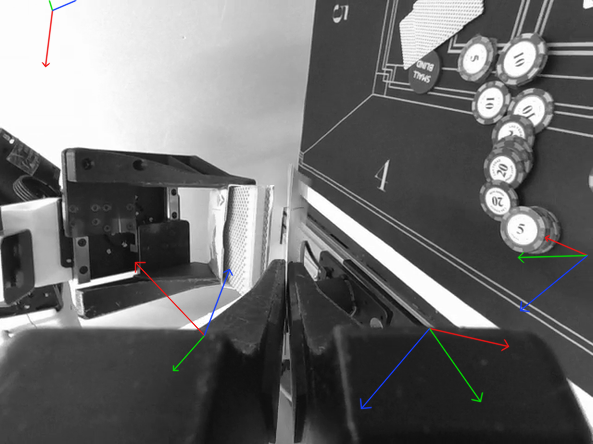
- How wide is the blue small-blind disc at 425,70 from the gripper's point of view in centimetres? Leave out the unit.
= 4.4
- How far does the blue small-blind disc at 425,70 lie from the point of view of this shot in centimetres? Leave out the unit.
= 41.3
